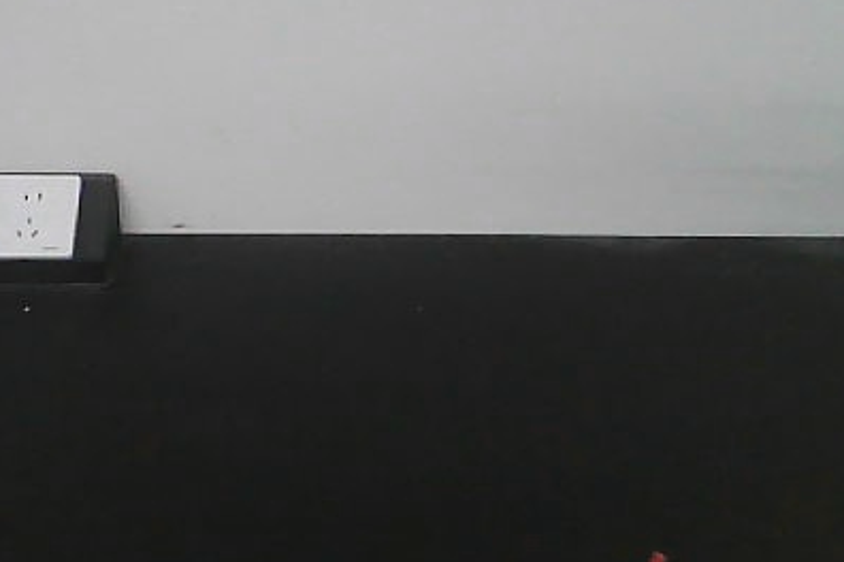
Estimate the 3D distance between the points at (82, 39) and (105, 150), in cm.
11.4
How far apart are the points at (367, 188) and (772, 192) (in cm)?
40.3
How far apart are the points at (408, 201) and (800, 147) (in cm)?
38.2
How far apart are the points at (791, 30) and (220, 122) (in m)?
0.535
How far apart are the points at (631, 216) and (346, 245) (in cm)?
28.5
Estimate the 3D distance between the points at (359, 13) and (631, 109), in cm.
27.9
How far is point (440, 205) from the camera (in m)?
1.033
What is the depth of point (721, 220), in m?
1.056
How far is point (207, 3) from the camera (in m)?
0.951
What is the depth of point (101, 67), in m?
0.972
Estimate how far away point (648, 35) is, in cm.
96.4
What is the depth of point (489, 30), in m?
0.960
